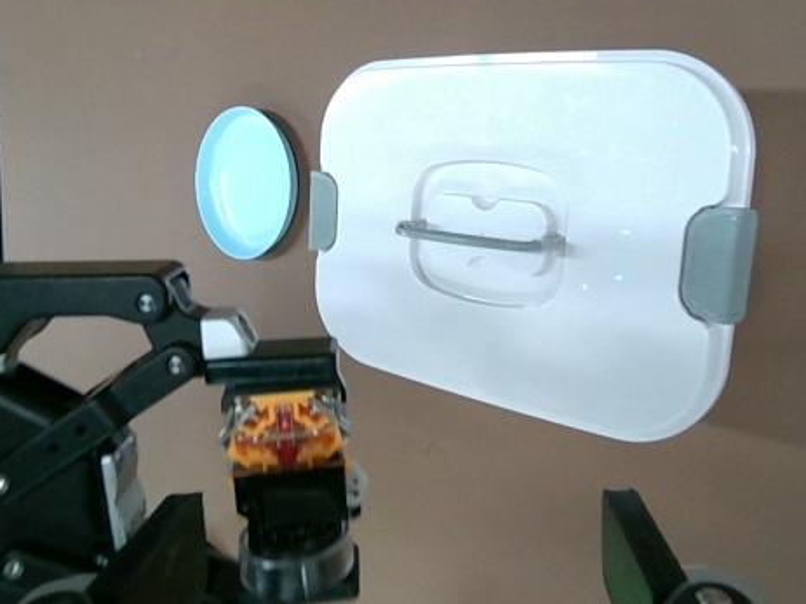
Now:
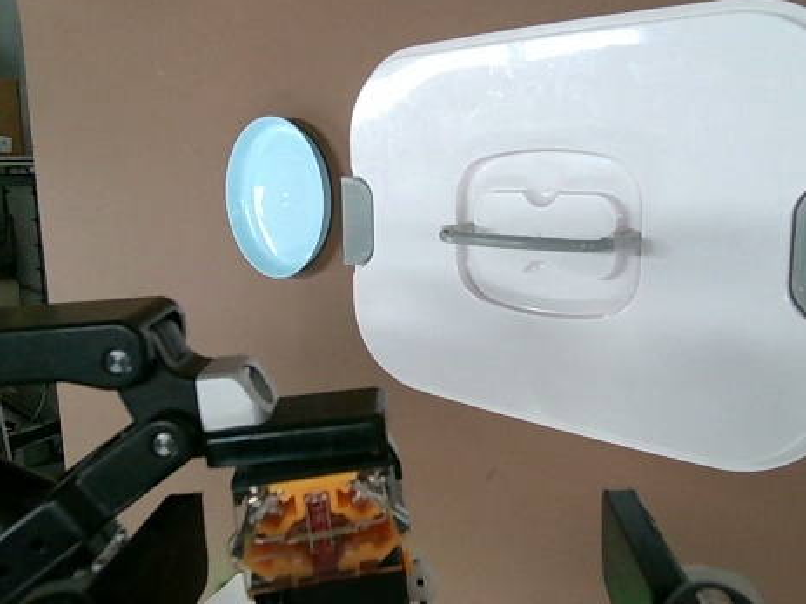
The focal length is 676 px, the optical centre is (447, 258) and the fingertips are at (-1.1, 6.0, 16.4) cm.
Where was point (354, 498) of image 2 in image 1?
[311, 411]
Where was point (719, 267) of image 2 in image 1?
[626, 270]
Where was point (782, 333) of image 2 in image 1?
[671, 327]
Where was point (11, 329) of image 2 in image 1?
[68, 275]
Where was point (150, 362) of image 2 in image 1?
[169, 306]
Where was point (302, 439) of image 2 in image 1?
[275, 367]
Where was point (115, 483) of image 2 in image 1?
[139, 390]
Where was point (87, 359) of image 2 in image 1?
[126, 300]
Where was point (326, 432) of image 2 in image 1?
[293, 363]
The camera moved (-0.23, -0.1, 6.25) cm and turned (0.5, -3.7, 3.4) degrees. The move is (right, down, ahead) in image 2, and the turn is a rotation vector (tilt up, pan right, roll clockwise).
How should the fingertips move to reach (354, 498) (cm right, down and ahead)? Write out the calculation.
In image 1: (311, 411)
Lens distortion: small
Without the rotation = (311, 411) rotated by (-0.5, 3.7, -3.4) degrees = (365, 422)
Parallax in y = 422 - 498 = -76 px
Pixels from centre = 422 - 258 = 164 px
Depth = (focal length * move down - pixels from centre * move ahead) / parallax = (676 * (-0.1) - 164 * 6.25) / (-76) = (-67.6 - 1025) / (-76) = -1092.6 / (-76) = 14.4 cm
Right of the camera = (x - centre x) * depth / focal length = (354 - 447) * 14.4 / 676 = -2.0 cm
Down from the camera = (y - centre y) * depth / focal length = (498 - 258) * 14.4 / 676 = 5.1 cm
From the fingertips = (right, down, depth) - fingertips = (-2.0, 5.1, 14.4) - (-1.1, 6.0, 16.4) = (-0.9, -0.9, -2.0) cm
Is that point where the fingertips would close? maybe
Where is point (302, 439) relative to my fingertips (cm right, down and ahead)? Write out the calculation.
In image 1: (275, 367)
Lens distortion: small
Without the rotation = (275, 367) rotated by (-0.5, 3.7, -3.4) degrees = (327, 380)
Parallax in y = 380 - 439 = -59 px
Pixels from centre = 380 - 258 = 122 px
Depth = (focal length * move down - pixels from centre * move ahead) / parallax = (676 * (-0.1) - 122 * 6.25) / (-59) = (-67.6 - 762.5) / (-59) = -830.1 / (-59) = 14.1 cm
Right of the camera = (x - centre x) * depth / focal length = (302 - 447) * 14.1 / 676 = -3.0 cm
Down from the camera = (y - centre y) * depth / focal length = (439 - 258) * 14.1 / 676 = 3.8 cm
From the fingertips = (right, down, depth) - fingertips = (-3.0, 3.8, 14.1) - (-1.1, 6.0, 16.4) = (-1.9, -2.2, -2.3) cm
Is that point where the fingertips would close? no
